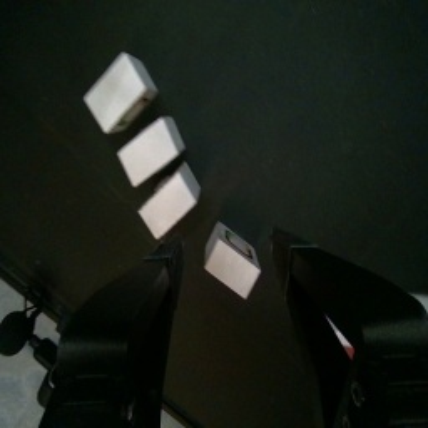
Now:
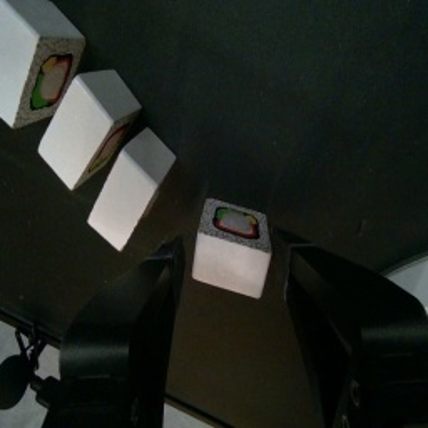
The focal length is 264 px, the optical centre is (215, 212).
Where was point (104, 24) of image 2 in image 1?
[172, 87]
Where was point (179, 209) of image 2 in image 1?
[193, 225]
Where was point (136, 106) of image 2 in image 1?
[183, 145]
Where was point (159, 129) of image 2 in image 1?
[192, 165]
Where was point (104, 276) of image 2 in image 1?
[119, 261]
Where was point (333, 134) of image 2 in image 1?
[302, 204]
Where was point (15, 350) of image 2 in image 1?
[11, 311]
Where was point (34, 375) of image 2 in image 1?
[32, 334]
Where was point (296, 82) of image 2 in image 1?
[285, 166]
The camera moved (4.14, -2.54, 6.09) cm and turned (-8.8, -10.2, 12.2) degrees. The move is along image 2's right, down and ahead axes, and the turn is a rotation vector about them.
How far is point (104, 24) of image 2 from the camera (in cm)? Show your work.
Match in image 1: (172, 87)
Lens distortion: small, but non-square pixels can throw off triangulation
Estimated depth ≈ 13.5 cm
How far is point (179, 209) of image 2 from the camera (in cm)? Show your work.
Match in image 1: (193, 225)
Lens distortion: small
Without the rotation = (193, 225) rotated by (8.8, 10.2, -12.2) degrees = (239, 184)
Disparity in x = 239 - 179 = 60 px
Pixels from centre = 239 - 215 = 24 px
Depth = (focal length · move right - pixels from centre · move ahead) / disparity = (264 · 4.14 - 24 · 6.09) / 60 = (1092.96 - 146.16) / 60 = 946.8 / 60 = 15.8 cm
